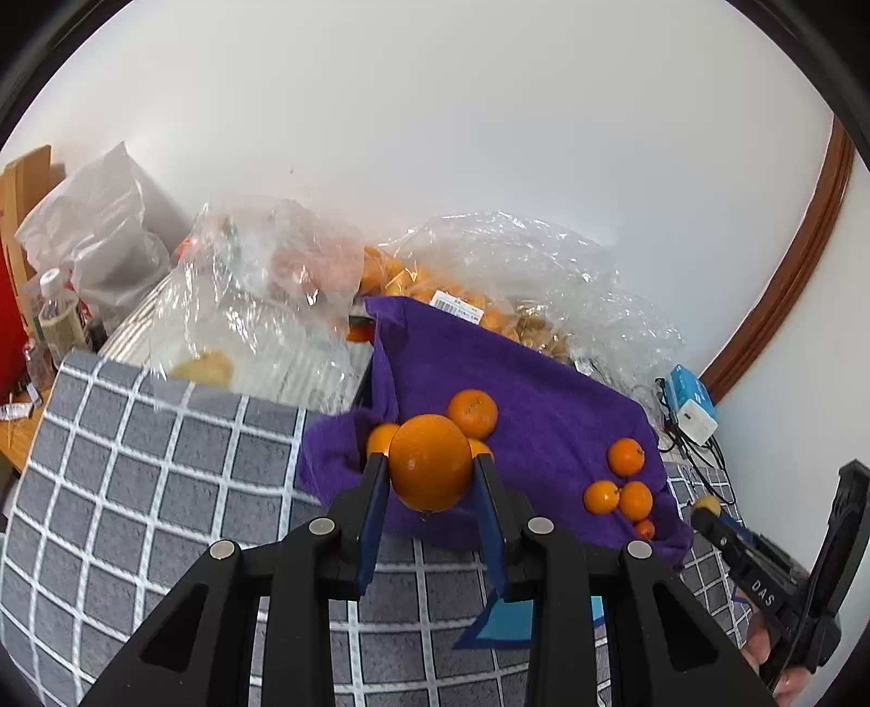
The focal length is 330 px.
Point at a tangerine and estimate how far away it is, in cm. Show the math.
Location: (430, 452)
Opposite edges: (430, 414), (430, 511)
Size in pixels = 511 - 414 = 97 px
Physical size: about 3.5 cm
Depth = focal length * physical size / size in pixels = 330 * 3.5 / 97 = 11.9 cm
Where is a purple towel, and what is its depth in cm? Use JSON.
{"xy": [560, 421], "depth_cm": 33.0}
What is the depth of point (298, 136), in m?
0.309
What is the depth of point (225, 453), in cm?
18.0
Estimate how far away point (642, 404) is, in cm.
43.5
